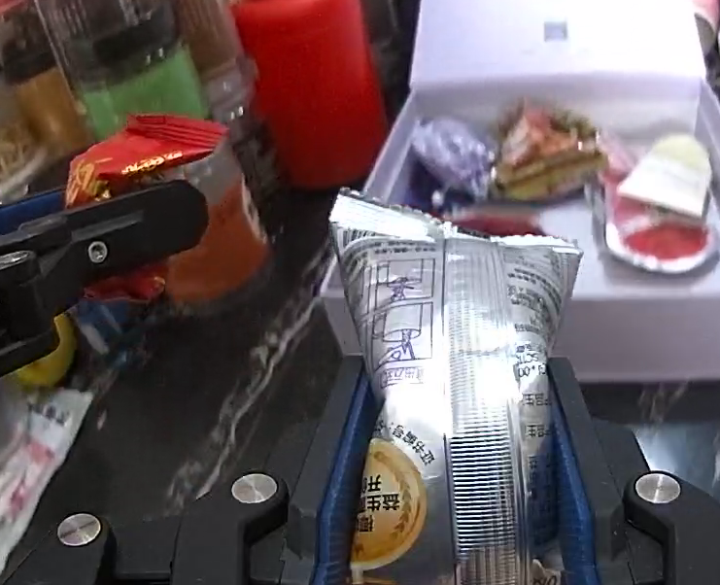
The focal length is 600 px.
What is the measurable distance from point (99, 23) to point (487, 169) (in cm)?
27.5

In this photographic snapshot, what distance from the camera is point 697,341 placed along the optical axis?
9.68 inches

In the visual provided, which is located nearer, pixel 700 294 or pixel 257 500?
pixel 257 500

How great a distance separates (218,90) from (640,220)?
277 millimetres

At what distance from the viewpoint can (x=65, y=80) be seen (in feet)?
1.163

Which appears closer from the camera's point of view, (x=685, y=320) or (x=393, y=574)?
(x=393, y=574)

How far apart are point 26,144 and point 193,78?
170 mm

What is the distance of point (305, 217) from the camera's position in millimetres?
448

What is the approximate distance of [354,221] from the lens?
140 millimetres

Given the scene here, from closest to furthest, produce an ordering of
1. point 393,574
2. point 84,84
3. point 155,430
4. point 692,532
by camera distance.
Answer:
point 692,532
point 393,574
point 84,84
point 155,430

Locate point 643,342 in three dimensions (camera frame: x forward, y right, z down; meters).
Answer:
(0.255, 0.130, 0.026)

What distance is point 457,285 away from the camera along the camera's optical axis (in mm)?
118

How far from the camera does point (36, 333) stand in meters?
0.098

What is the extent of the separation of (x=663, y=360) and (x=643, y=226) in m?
0.092

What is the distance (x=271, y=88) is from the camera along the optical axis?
1.336ft

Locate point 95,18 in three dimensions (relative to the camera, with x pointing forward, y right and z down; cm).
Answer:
(32.8, -17.5, -16.5)

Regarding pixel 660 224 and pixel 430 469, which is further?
pixel 660 224

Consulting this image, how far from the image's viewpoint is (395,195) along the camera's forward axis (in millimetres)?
391

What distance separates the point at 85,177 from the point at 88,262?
0.108 feet

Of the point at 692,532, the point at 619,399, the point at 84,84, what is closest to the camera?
the point at 692,532

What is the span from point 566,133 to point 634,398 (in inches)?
7.42

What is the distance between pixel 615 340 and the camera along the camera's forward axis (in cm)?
25.9

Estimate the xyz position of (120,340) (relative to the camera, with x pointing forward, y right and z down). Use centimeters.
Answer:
(37.3, -15.8, 3.5)
